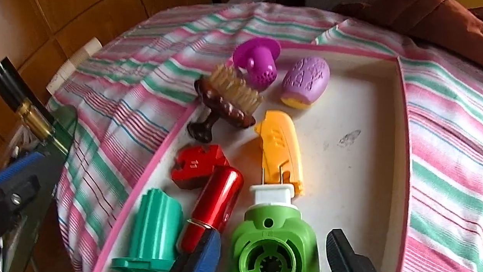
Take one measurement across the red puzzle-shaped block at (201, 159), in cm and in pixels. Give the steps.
True size ≈ 4.8 cm
Endpoints: (174, 183), (218, 145)
Size in the image = sqrt((218 - 174)^2 + (183 - 145)^2) = 58 px
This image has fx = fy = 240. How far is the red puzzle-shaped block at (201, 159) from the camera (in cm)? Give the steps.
Depth = focal length * true size / size in the image = 240 * 4.8 / 58 = 19.9 cm
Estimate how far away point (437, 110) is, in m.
0.21
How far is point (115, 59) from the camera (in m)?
0.46
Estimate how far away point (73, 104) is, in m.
0.37
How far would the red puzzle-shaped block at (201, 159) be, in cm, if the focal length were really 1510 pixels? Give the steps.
Depth = focal length * true size / size in the image = 1510 * 4.8 / 58 = 125.0 cm
